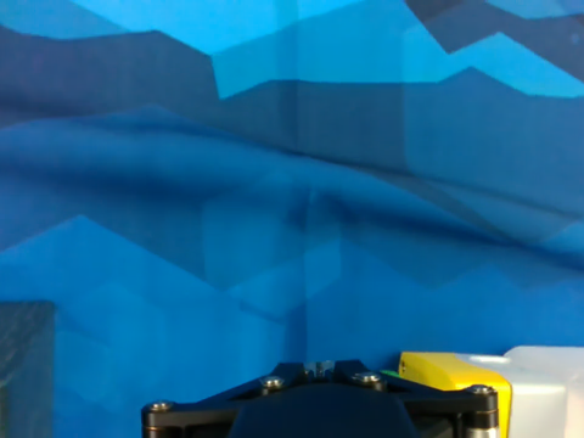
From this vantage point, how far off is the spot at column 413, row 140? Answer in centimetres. 34.5 centimetres
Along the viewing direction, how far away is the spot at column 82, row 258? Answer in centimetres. 30.5 centimetres
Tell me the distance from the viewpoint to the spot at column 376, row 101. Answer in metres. 0.341 metres
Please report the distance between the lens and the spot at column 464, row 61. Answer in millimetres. 354 millimetres
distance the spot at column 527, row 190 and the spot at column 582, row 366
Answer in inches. 4.7 inches
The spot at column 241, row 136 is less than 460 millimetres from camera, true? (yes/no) yes
